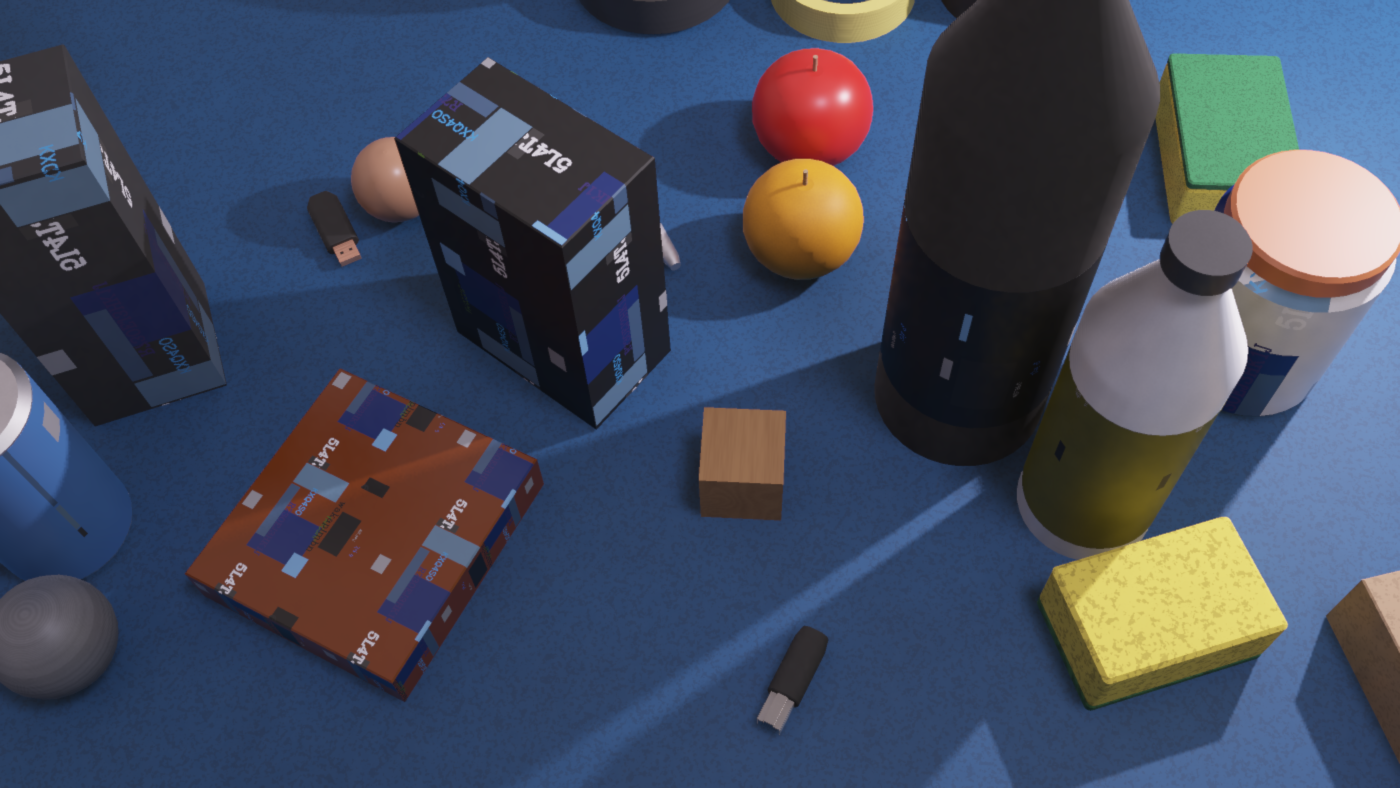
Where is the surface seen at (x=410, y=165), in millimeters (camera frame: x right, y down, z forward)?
(-131, -104, 618)

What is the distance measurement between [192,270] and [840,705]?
416mm

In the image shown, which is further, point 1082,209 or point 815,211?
point 815,211

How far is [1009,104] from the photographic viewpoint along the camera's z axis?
0.49m

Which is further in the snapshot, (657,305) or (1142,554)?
(657,305)

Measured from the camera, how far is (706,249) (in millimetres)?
769

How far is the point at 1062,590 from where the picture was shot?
61.7cm

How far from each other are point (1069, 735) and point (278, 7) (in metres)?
0.65

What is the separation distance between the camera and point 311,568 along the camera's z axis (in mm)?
644

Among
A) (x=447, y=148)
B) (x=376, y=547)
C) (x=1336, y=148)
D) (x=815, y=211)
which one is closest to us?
(x=447, y=148)

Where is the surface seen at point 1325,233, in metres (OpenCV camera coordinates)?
(0.282, -0.072, 0.615)

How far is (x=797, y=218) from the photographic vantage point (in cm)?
70.9

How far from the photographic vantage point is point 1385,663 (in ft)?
1.99

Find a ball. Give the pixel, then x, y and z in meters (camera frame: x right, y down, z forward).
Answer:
[383,182], at (-0.173, -0.116, 0.746)

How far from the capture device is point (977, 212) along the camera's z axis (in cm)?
52.7

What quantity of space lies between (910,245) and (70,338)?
0.40 m

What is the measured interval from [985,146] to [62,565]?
473 mm

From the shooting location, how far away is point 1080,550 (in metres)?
0.66
